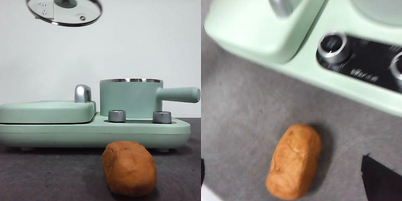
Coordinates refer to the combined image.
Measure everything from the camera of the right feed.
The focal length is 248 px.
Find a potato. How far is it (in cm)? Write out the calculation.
Location: (294, 161)
Edge pixels: (284, 199), (305, 124)
Size in the image = √((305 − 284)² + (199 − 124)²) = 78 px
Actual size ≈ 9.2 cm
Distance from the camera = focal length × actual size ÷ size in the image = 248 × 9.2 ÷ 78 = 29.3 cm
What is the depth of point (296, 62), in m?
0.319
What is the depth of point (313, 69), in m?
0.303
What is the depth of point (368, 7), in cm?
27.1
